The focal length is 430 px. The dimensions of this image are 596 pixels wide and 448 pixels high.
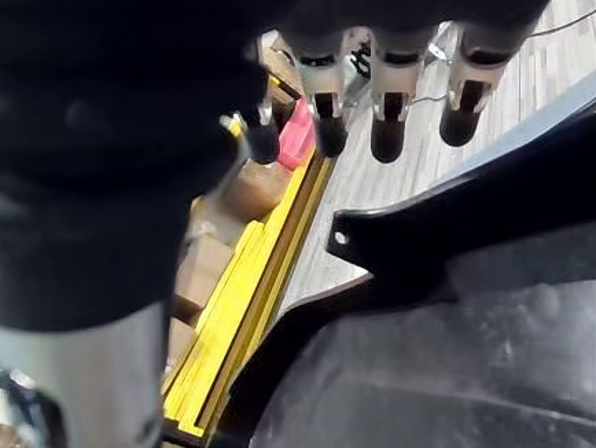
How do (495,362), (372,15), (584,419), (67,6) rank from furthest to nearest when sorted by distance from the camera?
(495,362)
(584,419)
(372,15)
(67,6)

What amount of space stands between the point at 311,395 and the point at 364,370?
38 millimetres

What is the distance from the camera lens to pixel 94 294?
0.209ft

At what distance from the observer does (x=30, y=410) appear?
0.08 m

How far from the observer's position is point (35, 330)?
0.06 metres

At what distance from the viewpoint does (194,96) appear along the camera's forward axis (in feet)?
0.21

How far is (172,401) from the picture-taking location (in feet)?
4.89

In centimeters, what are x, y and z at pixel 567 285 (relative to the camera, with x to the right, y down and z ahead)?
(8.1, 1.8, 12.4)

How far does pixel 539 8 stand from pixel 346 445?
0.549ft

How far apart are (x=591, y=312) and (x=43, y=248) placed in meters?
0.13

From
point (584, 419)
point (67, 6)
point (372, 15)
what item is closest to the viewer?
point (67, 6)

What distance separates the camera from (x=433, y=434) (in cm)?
14.5

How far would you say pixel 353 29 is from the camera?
0.09 meters

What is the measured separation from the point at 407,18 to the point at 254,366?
0.659ft

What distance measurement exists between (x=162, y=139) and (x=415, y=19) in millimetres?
57

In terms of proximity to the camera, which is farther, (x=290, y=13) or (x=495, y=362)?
(x=495, y=362)

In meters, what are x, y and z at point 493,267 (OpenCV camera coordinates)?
(0.071, 0.016, 0.151)

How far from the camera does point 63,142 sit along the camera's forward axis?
56 millimetres

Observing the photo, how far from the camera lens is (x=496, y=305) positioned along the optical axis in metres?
0.14

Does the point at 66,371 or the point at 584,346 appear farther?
the point at 584,346

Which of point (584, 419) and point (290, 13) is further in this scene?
point (584, 419)

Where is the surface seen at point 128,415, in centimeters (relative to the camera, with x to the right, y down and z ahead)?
(-3.0, 3.4, 8.0)
